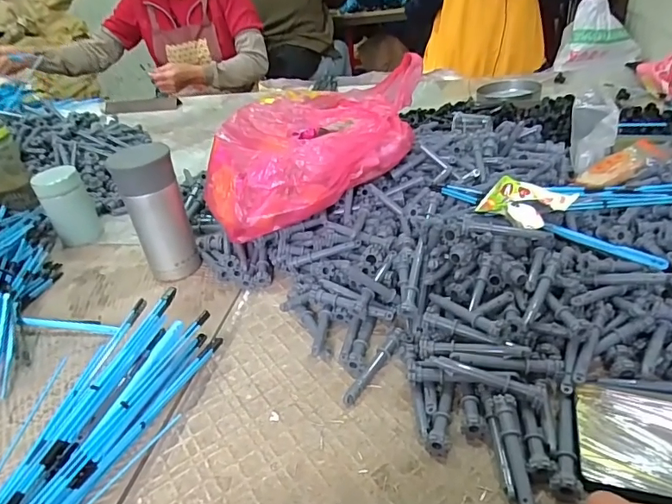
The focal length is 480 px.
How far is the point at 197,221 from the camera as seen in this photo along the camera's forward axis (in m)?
0.739

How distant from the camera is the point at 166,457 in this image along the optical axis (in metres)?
0.420

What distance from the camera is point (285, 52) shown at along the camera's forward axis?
211.4 centimetres

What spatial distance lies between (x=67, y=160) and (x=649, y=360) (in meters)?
0.953

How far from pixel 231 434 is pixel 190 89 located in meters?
1.369

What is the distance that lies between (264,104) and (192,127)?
0.592 meters

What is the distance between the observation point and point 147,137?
3.566 ft

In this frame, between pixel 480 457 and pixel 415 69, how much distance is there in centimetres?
49.9

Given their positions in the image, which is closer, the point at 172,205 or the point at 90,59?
the point at 172,205

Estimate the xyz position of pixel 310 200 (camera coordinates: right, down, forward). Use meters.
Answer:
(-0.033, -0.065, 0.604)

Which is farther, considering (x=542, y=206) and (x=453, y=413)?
(x=542, y=206)

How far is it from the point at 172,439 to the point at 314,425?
13.0cm

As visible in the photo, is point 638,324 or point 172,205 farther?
point 172,205

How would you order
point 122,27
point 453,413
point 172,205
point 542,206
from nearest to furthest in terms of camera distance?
point 453,413
point 542,206
point 172,205
point 122,27

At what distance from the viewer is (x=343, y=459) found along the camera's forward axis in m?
0.398

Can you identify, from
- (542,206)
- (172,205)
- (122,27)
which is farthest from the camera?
(122,27)

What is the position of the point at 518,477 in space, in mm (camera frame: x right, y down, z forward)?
(135, 167, 353)

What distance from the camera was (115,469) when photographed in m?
0.407

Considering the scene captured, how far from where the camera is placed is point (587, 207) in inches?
21.12

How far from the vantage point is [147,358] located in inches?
18.21

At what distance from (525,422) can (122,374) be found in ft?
1.177

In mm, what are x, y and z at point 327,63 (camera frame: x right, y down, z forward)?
(-36, -782, 1985)

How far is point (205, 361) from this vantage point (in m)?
0.503
